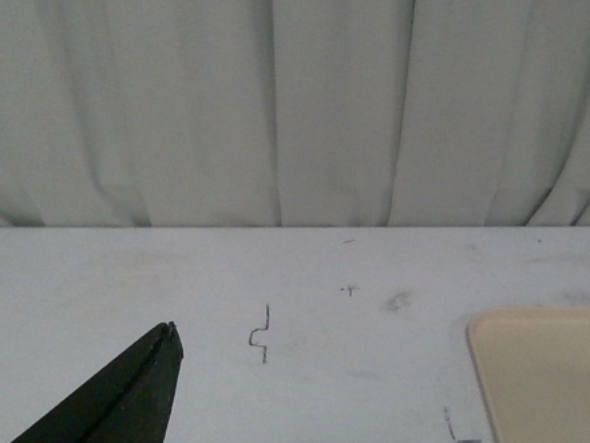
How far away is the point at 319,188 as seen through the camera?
0.555 m

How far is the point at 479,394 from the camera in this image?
399 mm

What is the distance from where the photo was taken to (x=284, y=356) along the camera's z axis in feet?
1.450

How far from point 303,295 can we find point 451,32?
0.270 metres

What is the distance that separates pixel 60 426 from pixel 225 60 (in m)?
0.433

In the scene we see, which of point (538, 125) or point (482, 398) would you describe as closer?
point (482, 398)

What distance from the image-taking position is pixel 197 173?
547 mm

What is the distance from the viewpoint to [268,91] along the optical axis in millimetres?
492

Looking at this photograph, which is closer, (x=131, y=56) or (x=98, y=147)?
(x=131, y=56)

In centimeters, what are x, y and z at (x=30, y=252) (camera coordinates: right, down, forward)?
(-27.4, 3.2, 57.6)

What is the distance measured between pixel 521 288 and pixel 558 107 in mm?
180

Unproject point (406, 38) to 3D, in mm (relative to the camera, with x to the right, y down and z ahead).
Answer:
(97, -160, 458)

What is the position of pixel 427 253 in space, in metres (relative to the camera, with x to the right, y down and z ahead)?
(0.140, 0.034, 0.555)

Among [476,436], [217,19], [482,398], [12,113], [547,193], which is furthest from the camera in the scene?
[547,193]

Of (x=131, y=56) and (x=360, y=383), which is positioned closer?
(x=360, y=383)

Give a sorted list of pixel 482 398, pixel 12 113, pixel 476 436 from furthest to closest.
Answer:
pixel 12 113, pixel 482 398, pixel 476 436

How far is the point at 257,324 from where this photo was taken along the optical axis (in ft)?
1.559

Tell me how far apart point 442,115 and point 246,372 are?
0.954ft

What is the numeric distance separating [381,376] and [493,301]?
0.143 meters

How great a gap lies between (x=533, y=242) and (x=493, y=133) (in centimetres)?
14.3

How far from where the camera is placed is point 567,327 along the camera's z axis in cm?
45.7

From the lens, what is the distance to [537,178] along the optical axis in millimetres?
549

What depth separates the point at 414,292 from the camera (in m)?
0.504
